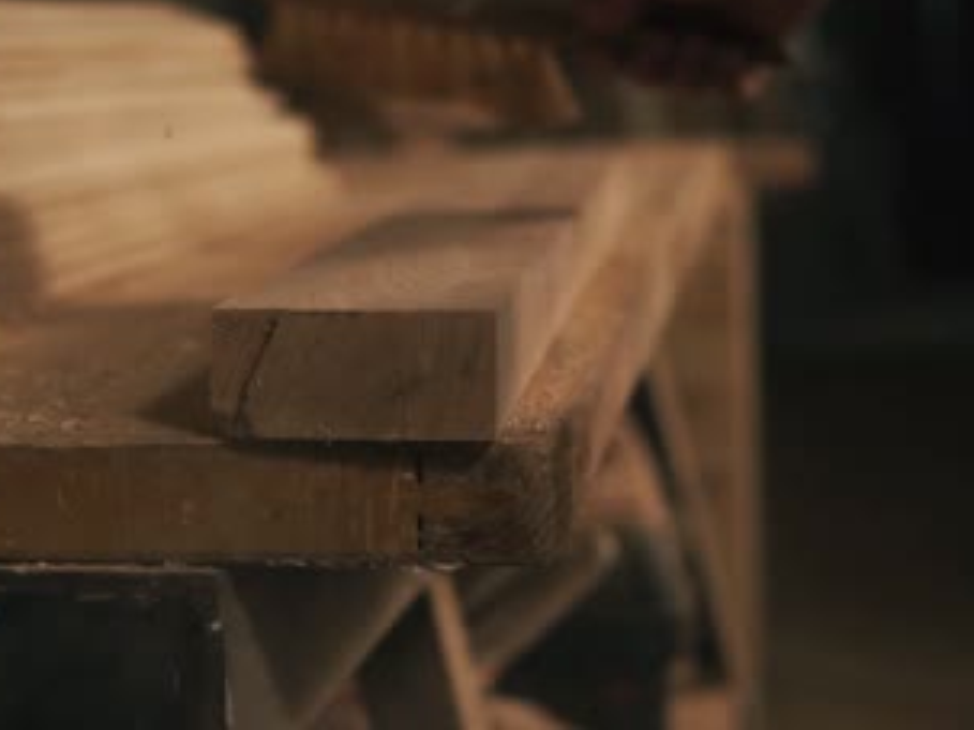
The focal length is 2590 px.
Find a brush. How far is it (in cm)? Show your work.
Location: (448, 46)
Endpoints: (268, 33), (782, 59)
Size in the image = √((782 - 268)² + (59 - 33)²) = 515 px
Actual size ≈ 30.1 cm
Depth = focal length · actual size / size in the image = 2590 · 30.1 / 515 = 151.4 cm
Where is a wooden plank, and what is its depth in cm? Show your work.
Location: (409, 323)
Endpoints: (213, 406), (618, 220)
Size in the image = √((618 - 213)² + (406 - 220)²) = 446 px
Actual size ≈ 16.9 cm
Depth = focal length · actual size / size in the image = 2590 · 16.9 / 446 = 98.1 cm
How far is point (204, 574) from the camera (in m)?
1.003
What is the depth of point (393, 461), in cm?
98.8
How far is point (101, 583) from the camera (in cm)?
101.0
